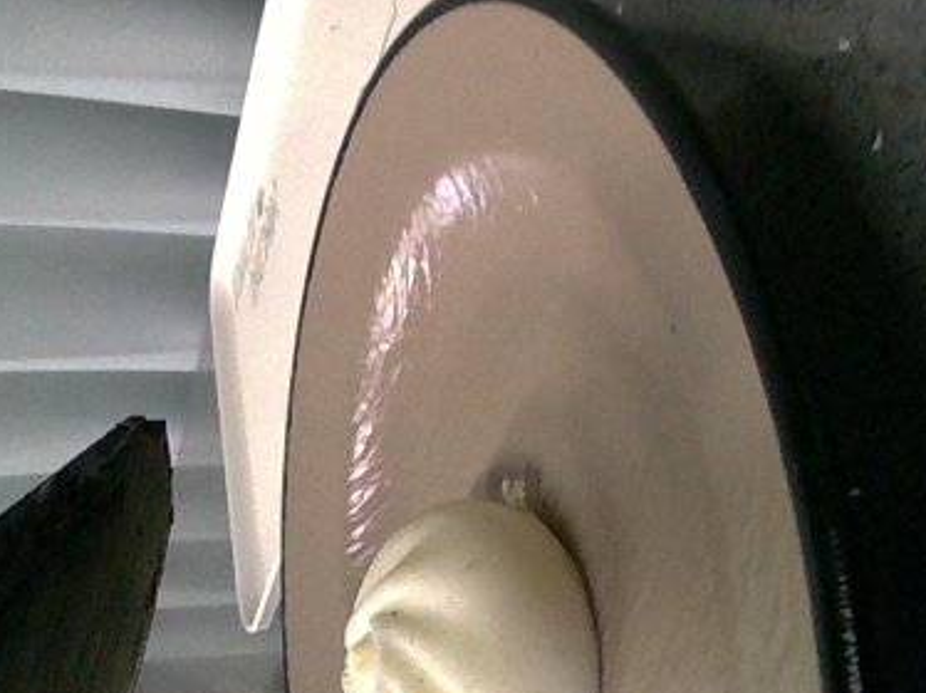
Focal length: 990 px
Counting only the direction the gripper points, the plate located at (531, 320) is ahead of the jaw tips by 4 inches.
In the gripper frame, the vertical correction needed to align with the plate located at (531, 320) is 2 inches down.
